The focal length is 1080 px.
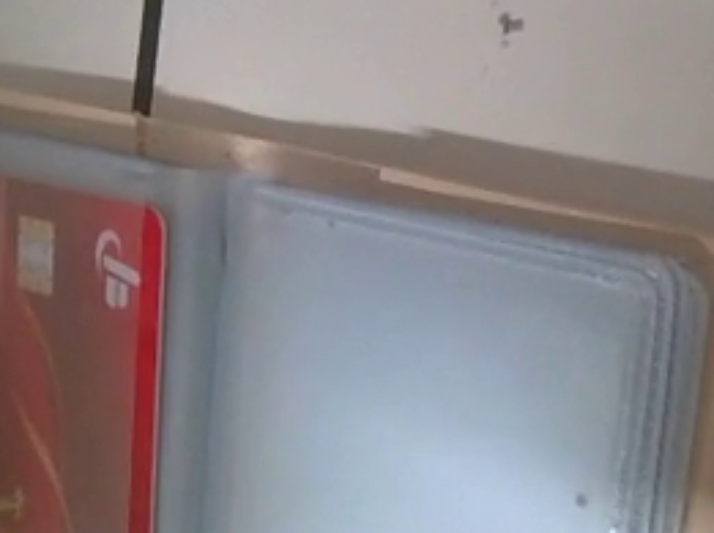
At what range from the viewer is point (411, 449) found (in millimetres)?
129

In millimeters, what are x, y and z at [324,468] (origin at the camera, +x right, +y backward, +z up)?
(-4, -138, -26)

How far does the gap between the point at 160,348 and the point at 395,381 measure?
0.036 metres

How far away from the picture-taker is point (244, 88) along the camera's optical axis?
0.487 feet

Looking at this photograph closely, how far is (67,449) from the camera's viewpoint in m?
0.162

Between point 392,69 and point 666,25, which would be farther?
point 392,69

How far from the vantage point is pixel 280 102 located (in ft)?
0.476

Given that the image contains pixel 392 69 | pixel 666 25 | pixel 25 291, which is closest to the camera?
pixel 666 25

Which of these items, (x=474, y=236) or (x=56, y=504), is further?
(x=56, y=504)

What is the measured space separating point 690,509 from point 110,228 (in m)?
0.085

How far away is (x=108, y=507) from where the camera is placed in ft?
0.517

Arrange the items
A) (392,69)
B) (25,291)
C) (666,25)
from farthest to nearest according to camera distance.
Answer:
(25,291)
(392,69)
(666,25)

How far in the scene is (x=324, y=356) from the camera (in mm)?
136

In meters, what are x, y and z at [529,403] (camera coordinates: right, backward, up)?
(0.019, -0.119, -0.015)

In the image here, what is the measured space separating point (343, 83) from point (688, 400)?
59mm

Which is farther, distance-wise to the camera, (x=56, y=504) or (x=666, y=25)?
(x=56, y=504)

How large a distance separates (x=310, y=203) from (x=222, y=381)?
0.029 meters

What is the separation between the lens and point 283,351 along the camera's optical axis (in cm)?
14.0

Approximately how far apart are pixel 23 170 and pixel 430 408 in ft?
0.245

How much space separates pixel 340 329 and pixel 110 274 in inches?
1.46

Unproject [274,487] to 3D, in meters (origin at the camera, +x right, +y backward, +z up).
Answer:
(-0.011, -0.143, -0.029)

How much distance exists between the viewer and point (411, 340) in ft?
0.419

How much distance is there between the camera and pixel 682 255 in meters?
0.110
